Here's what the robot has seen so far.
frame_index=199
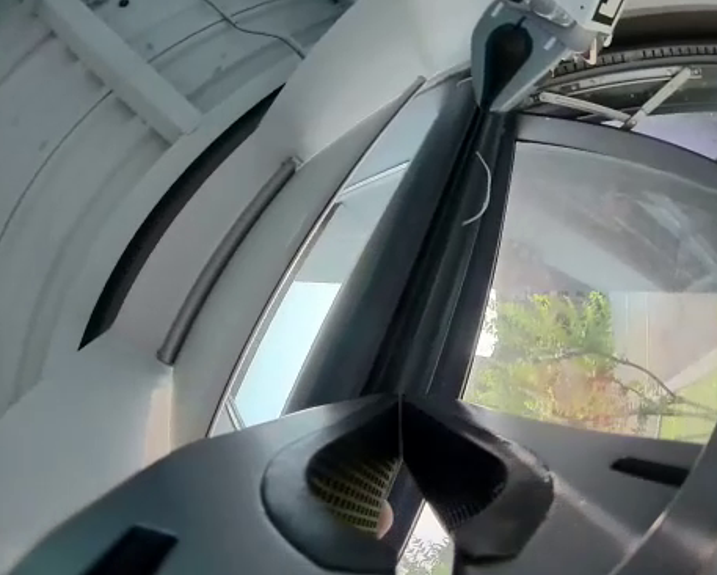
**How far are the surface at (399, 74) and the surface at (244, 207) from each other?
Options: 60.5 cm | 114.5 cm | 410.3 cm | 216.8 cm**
60.5 cm

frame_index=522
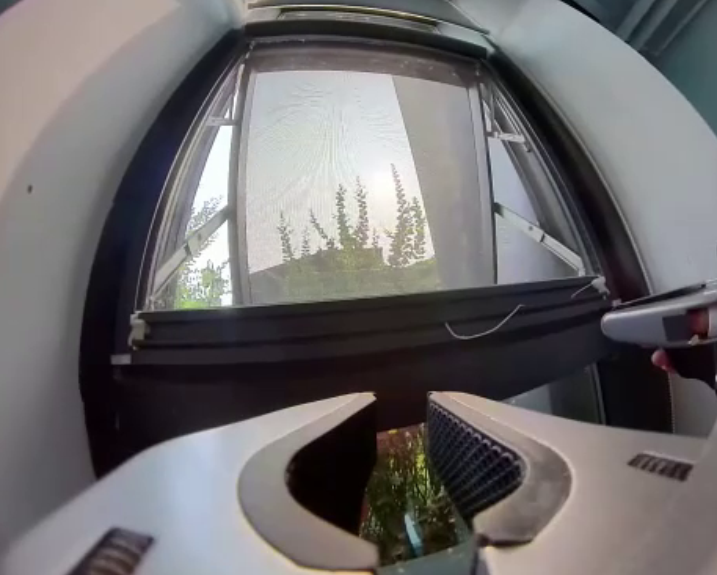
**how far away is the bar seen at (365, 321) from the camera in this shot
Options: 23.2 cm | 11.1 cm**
23.2 cm

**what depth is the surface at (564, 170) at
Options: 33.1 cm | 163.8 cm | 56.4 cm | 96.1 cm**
33.1 cm

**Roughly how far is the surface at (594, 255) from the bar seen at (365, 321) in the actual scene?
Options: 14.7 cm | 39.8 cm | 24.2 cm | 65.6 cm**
39.8 cm

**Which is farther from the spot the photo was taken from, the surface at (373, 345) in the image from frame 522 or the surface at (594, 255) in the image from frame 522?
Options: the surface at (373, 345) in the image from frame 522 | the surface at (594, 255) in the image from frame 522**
the surface at (594, 255) in the image from frame 522

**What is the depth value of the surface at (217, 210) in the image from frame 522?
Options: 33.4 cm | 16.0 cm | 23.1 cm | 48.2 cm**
48.2 cm

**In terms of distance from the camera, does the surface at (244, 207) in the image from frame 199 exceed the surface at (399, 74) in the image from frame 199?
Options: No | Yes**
Yes

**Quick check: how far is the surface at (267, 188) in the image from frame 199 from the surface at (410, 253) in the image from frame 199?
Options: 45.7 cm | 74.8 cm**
74.8 cm

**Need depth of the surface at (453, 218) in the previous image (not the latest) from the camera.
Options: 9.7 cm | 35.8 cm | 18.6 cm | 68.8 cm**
18.6 cm

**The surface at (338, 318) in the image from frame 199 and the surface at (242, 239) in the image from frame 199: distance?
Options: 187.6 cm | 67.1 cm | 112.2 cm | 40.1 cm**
67.1 cm

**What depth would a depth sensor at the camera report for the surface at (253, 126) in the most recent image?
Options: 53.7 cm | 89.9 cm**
53.7 cm

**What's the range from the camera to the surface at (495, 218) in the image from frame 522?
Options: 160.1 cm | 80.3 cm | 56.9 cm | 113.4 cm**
56.9 cm

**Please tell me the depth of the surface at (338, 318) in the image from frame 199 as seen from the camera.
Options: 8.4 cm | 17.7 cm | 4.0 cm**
17.7 cm

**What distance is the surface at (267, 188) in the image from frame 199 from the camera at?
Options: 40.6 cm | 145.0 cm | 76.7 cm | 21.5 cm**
76.7 cm

